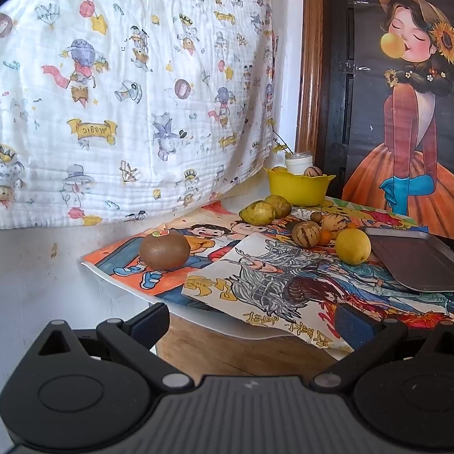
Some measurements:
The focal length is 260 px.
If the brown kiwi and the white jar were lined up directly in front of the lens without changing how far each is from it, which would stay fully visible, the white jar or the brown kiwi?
the brown kiwi

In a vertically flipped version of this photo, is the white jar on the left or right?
right

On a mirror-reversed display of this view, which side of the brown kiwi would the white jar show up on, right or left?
left

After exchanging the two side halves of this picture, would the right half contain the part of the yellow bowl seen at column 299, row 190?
no

